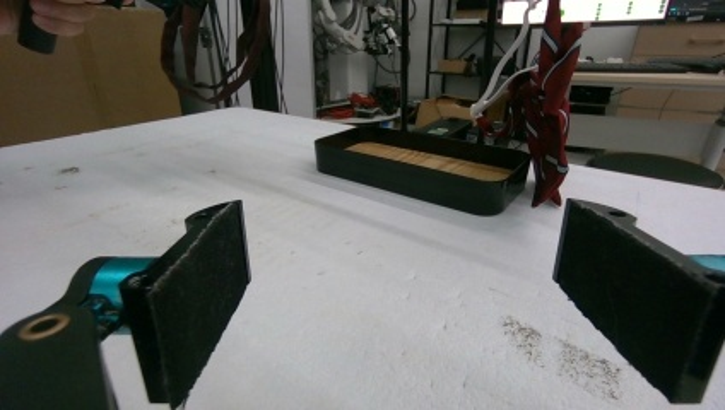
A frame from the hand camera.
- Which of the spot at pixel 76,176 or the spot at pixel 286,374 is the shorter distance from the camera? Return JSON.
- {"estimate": "spot at pixel 286,374"}
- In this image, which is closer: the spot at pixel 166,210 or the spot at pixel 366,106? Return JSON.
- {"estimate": "spot at pixel 166,210"}
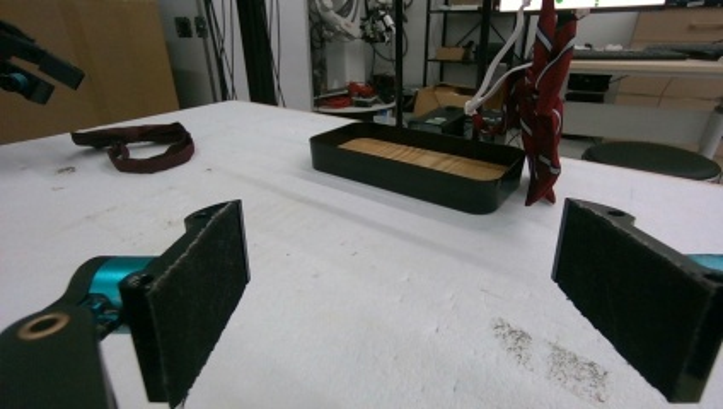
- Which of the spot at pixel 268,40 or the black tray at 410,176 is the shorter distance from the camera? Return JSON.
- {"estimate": "black tray at 410,176"}
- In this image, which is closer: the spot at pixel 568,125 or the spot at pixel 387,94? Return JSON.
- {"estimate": "spot at pixel 568,125"}
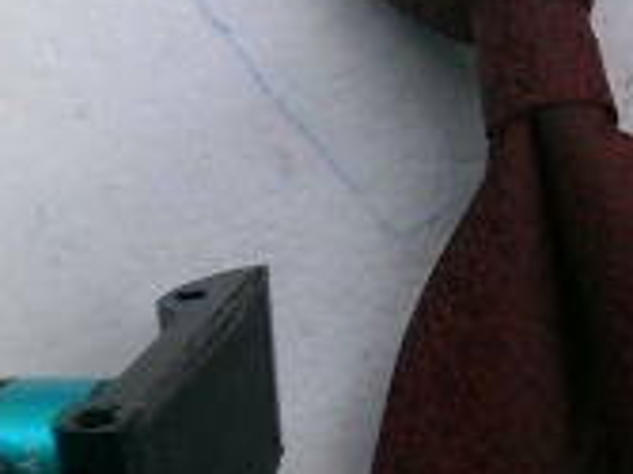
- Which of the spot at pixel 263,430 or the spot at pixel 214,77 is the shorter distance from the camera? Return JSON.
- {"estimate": "spot at pixel 263,430"}
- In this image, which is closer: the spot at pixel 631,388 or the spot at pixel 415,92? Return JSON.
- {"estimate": "spot at pixel 631,388"}
